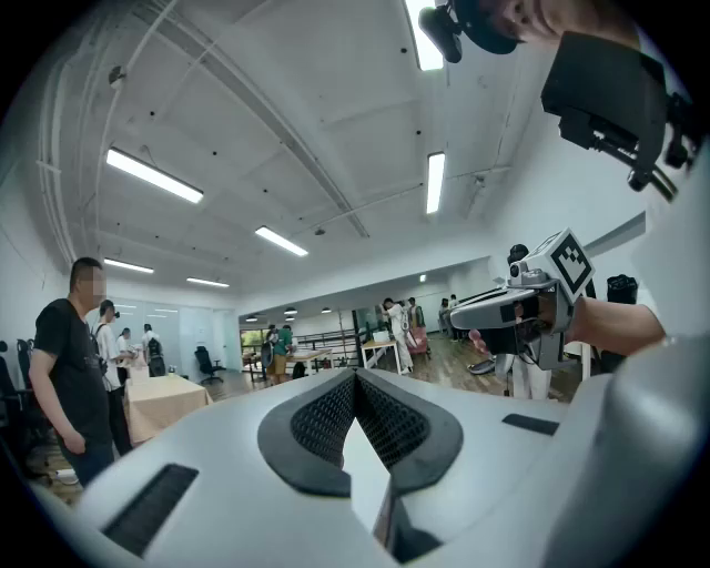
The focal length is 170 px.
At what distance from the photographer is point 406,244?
3954mm

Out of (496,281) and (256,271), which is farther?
(256,271)

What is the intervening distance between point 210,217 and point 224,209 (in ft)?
1.581

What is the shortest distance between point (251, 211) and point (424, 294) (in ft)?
19.656

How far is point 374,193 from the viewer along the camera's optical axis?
2.920 m

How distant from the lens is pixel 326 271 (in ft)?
14.863

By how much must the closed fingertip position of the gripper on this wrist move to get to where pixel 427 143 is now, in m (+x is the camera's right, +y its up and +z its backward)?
(1.062, 2.163, -1.825)

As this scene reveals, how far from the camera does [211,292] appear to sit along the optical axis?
4.750m

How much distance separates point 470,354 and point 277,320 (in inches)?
246.72

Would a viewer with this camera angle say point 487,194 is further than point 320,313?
No

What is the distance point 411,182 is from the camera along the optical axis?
270.4 cm

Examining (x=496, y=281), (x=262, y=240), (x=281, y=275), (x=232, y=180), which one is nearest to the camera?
(x=232, y=180)

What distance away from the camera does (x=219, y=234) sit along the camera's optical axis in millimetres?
3307

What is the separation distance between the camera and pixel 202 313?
172.25 inches

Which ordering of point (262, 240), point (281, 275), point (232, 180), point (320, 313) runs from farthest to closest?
point (320, 313) > point (281, 275) > point (262, 240) > point (232, 180)

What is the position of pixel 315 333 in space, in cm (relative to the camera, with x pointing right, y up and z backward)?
(-145.6, -175.2, -591.2)

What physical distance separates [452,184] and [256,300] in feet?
20.851

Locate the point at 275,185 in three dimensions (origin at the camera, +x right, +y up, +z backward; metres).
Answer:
(-1.367, 1.714, -2.471)

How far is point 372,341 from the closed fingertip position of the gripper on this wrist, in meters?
4.384

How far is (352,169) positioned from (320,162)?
1.719ft

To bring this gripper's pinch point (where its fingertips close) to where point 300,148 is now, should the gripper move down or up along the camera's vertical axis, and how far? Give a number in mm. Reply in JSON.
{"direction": "up", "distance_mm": 1809}

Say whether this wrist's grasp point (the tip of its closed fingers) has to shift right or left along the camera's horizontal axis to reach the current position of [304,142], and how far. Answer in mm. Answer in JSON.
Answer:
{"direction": "left", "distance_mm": 643}

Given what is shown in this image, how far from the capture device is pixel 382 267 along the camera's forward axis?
13.349ft

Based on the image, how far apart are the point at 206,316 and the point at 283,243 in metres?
4.457

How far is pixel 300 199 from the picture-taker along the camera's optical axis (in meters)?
2.885

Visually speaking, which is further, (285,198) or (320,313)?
(320,313)

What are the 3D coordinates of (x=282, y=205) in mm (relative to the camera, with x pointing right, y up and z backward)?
(-1437, 1572, -2967)
